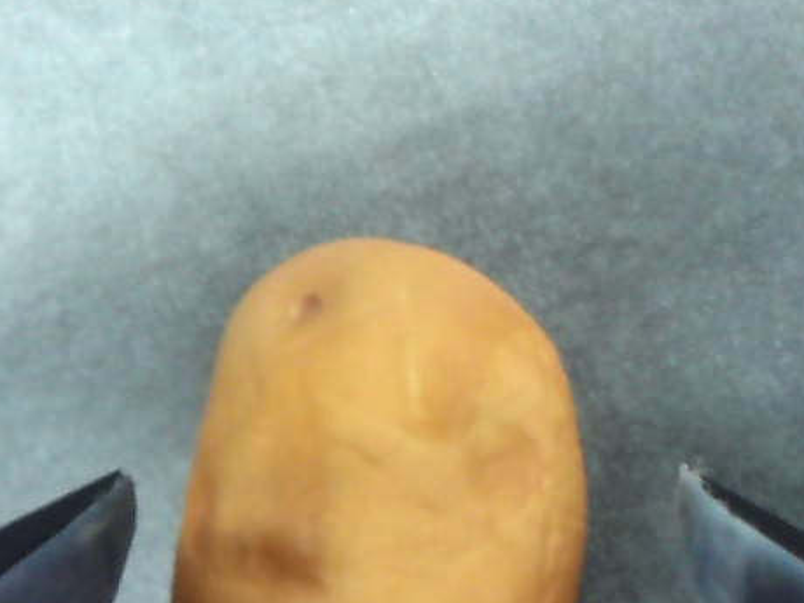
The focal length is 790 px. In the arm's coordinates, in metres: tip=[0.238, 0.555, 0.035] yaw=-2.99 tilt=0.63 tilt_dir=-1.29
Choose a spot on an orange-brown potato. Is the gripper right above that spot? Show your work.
Orange-brown potato: pixel (390, 499)
Going straight down, the gripper lands at: (418, 490)
Gap right in the picture ≈ 0.000 m
Gap up in the picture ≈ -0.004 m
Picture right, in the arm's axes = (cos(yaw), sin(yaw)) = (cos(-2.99), sin(-2.99)) = (-0.989, -0.151)
Picture up, in the arm's axes = (-sin(yaw), cos(yaw)) = (0.151, -0.989)
Move = gap right · picture right + gap up · picture up = 0.000 · (-0.989, -0.151) + (-0.004) · (0.151, -0.989) = (-0.001, 0.004) m
Target = tip + move = (0.238, 0.555) + (-0.001, 0.004) = (0.237, 0.559) m
Length of the move = √((-0.001)² + 0.004²) = 0.004 m
Lined up (within 0.02 m)? 0.004 < 0.02, so yes
